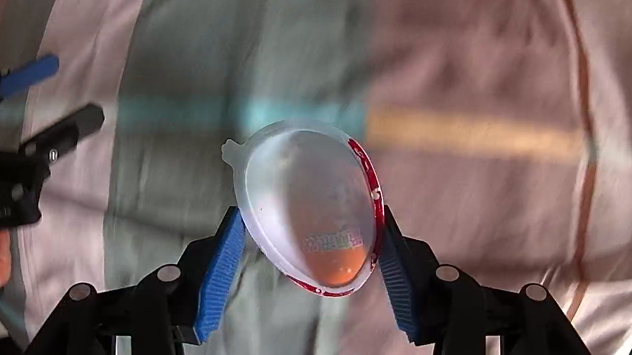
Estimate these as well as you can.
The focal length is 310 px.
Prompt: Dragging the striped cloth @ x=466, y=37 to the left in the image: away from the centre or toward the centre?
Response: Toward the centre.

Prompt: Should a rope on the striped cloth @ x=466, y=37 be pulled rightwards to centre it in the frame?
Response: No.

